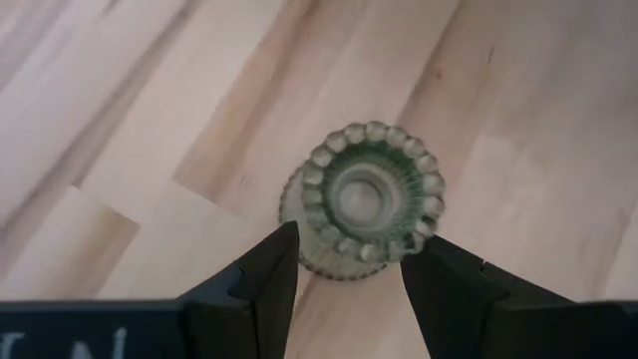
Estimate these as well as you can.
Is it pixel (62,84) or pixel (191,306) that's closer to the camera?
Pixel (191,306).
I'm wondering how far pixel (28,65) is from pixel (313,40).
0.163 metres.
Let me know the depth of pixel (63,203).
0.170 metres.
Could you work out the distance between pixel (191,306) and pixel (269,34)?
0.183 metres.
What's the depth to pixel (28,65)?
0.182 metres.
How far does the camera sit from pixel (254,202)?
0.174 metres.
Find the distance between pixel (62,84) and pixel (254,202).
0.130 metres.
More than 0.099 metres between the camera and pixel (269,34)? Return a boolean.
True
